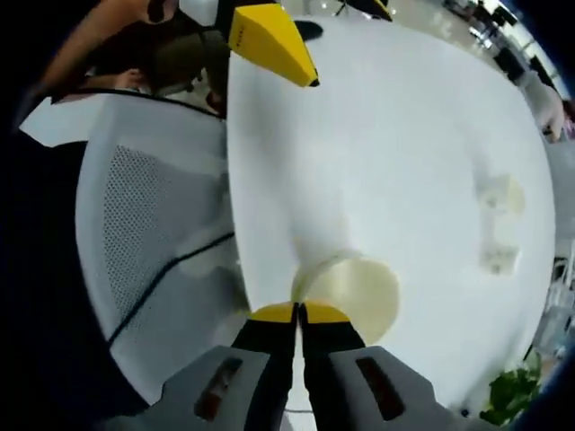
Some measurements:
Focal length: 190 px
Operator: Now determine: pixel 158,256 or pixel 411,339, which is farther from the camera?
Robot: pixel 411,339
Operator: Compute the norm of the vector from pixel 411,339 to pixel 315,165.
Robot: approx. 11.8 in
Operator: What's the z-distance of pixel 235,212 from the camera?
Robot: approx. 9.0 in
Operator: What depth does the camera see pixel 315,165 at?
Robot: approx. 8.9 in
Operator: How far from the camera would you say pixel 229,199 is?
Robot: approx. 9.9 in
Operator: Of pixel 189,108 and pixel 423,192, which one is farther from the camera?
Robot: pixel 423,192
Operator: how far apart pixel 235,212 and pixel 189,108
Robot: approx. 5.9 in
